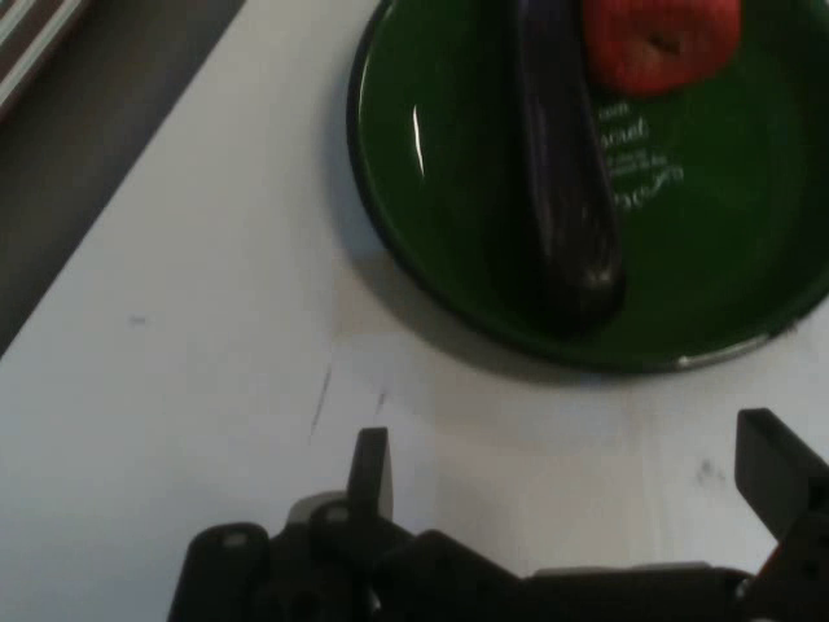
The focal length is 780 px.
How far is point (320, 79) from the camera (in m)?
0.367
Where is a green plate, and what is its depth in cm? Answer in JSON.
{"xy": [718, 162], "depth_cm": 35.3}
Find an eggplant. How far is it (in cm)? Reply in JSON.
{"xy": [571, 193], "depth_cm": 30.2}
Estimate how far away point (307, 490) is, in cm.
30.9
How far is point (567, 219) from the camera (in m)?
0.298
